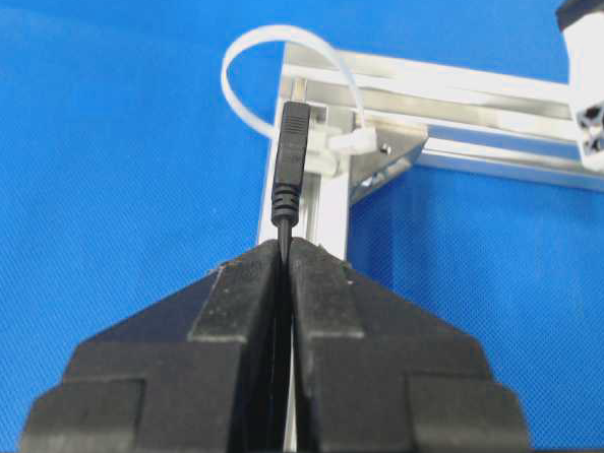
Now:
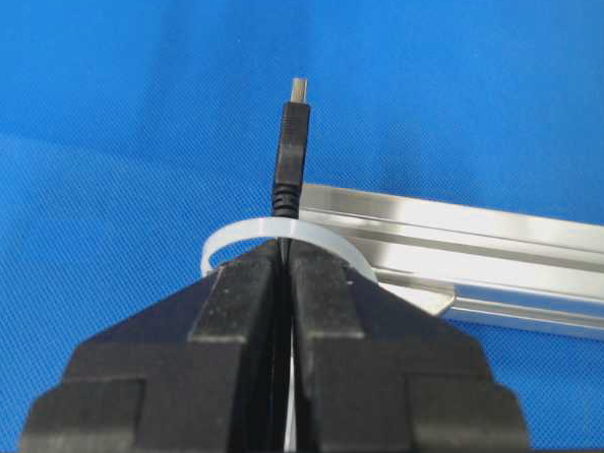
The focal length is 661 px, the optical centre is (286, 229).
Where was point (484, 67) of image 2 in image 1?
out of view
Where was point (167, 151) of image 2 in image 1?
[185, 32]
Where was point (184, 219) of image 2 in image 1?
[201, 85]
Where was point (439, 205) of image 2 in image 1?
[415, 64]
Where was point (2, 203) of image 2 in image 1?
[47, 71]
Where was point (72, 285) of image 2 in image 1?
[109, 134]
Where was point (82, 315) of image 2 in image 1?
[119, 156]
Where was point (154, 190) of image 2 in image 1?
[175, 62]
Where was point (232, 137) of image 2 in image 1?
[240, 21]
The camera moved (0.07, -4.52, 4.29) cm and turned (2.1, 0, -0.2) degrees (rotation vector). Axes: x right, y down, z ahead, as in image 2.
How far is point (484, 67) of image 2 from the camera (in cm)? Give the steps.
Same point in image 1: out of view, so can't triangulate
Depth ≈ 27.3 cm
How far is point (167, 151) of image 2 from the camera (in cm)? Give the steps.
Same point in image 1: (185, 32)
Lens distortion: small
Without the rotation = (185, 32) rotated by (-2.1, 0, 0.2) degrees = (187, 58)
Parallax in y = 58 - 151 = -93 px
Pixels from centre = 58 - 229 = -171 px
Depth = (focal length × move down - pixels from centre × move ahead) / parallax = (661 × (-4.52) - (-171) × 4.29) / (-93) = (-2987.72 - (-733.59)) / (-93) = -2254.13 / (-93) = 24.2 cm
